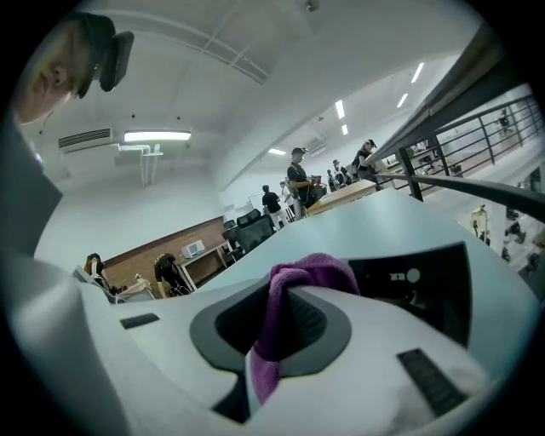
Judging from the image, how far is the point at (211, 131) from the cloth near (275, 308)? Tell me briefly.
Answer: Around 3.75 metres.
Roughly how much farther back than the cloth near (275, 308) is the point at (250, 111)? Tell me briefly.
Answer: 2.29 metres farther.
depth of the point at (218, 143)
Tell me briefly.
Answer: Roughly 3.21 metres from the viewpoint.
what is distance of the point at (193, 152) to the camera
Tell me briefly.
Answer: Looks like 3.10 metres.
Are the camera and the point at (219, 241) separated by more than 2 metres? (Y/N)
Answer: Y.
